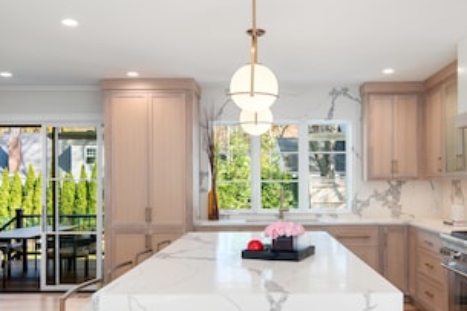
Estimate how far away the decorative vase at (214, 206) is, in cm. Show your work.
Opposite edges: (213, 187), (213, 220)
Physical size ≈ 36.8 cm
Apparent size = 220 − 187 = 33 px
Focal length ≈ 520 px
Depth = focal length × physical size / apparent size = 520 × 36.8 / 33 = 579.9 cm
